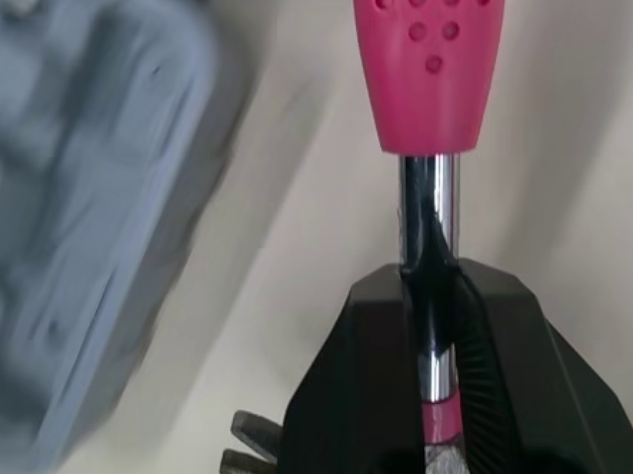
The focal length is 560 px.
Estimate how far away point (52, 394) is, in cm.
14.3
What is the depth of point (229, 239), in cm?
13.2
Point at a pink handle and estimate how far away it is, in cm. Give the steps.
Location: (426, 12)
Edges: (356, 19), (502, 19)
Size in the image = 502 - 356 = 146 px
True size ≈ 2.1 cm
Depth = focal length × true size / size in the image = 560 × 2.1 / 146 = 8.1 cm
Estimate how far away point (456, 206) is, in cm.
9.3
